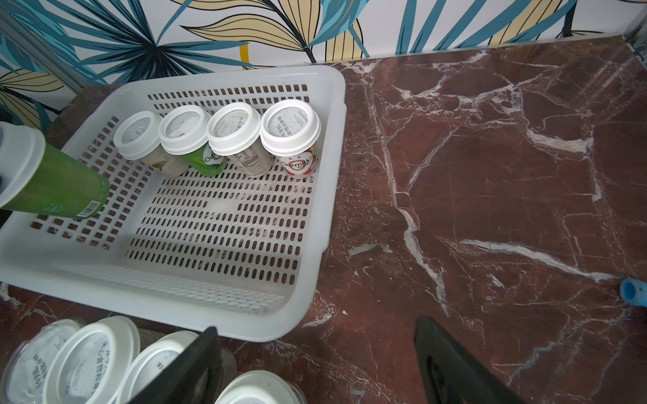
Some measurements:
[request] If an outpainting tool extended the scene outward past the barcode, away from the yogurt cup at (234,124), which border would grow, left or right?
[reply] Left.
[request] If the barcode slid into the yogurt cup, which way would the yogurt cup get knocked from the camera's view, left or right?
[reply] Right.
